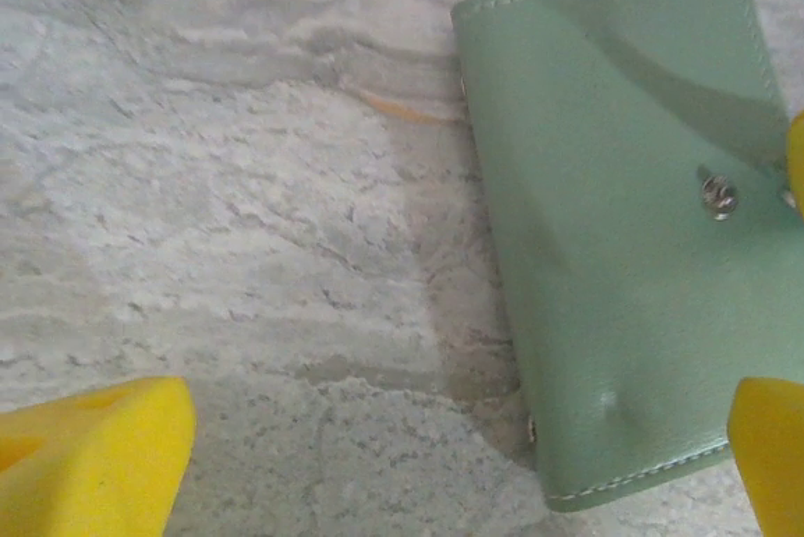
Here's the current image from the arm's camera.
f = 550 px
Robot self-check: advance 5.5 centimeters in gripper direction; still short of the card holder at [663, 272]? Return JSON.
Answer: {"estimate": false}
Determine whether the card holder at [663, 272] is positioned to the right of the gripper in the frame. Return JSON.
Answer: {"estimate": true}
